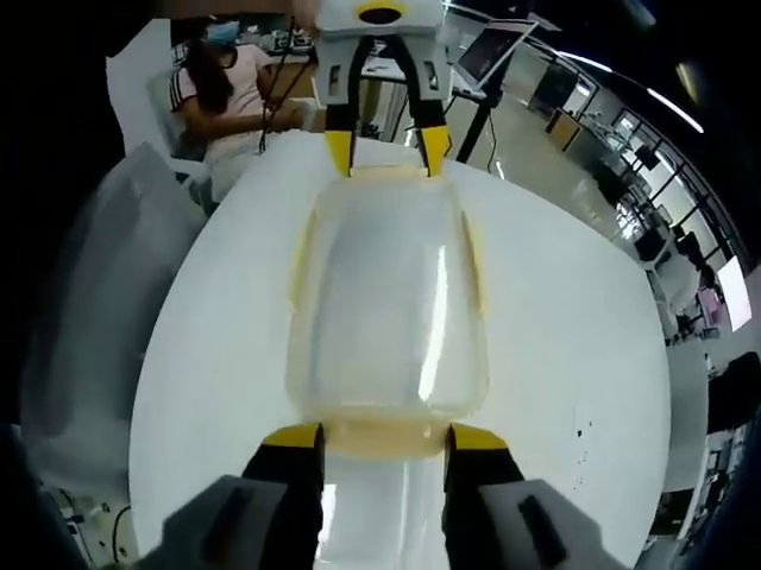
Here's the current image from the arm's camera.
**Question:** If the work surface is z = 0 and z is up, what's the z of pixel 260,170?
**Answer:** Approx. 0.0in.

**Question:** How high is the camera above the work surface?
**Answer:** Approx. 9.8in.

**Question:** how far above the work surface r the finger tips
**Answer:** Approx. 4.5in.

